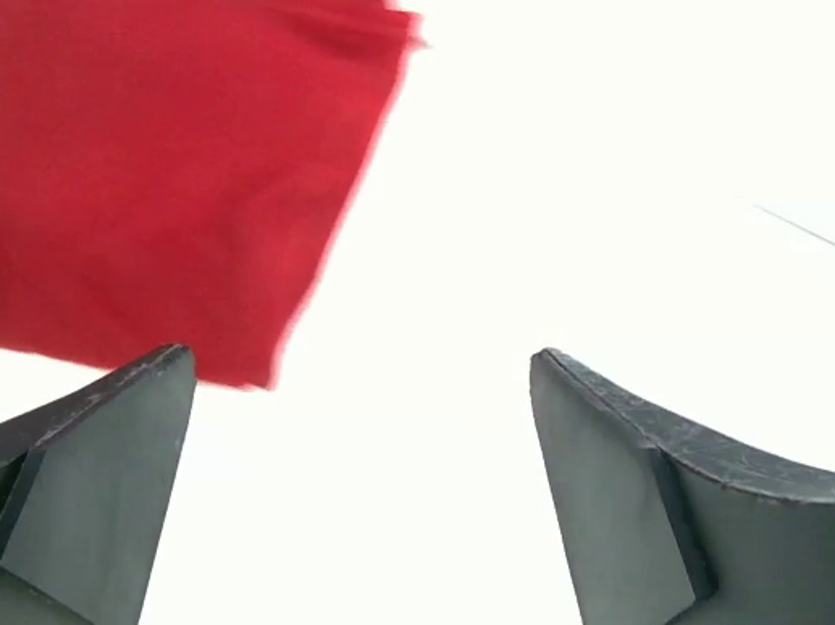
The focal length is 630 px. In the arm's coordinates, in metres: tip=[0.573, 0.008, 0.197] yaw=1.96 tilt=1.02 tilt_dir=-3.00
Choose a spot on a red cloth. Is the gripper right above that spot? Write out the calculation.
Red cloth: at (118, 131)
Where the gripper would land: (249, 345)
Gap right in the image ≈ -0.059 m
Gap up in the image ≈ 0.093 m
Image right, in the arm's axes = (cos(yaw), sin(yaw)) = (cos(1.96), sin(1.96)) = (-0.379, 0.925)
Image up, in the arm's axes = (-sin(yaw), cos(yaw)) = (-0.925, -0.379)
Move = gap right × image right + gap up × image up = -0.059 × (-0.379, 0.925) + 0.093 × (-0.925, -0.379) = (-0.064, -0.090) m
Goal = tip + move = (0.573, 0.008) + (-0.064, -0.090) = (0.509, -0.082) m
Length of the move = √((-0.064)² + (-0.090)²) = 0.110 m
Lined up (within 0.02 m)? 0.110 ≥ 0.02, so no
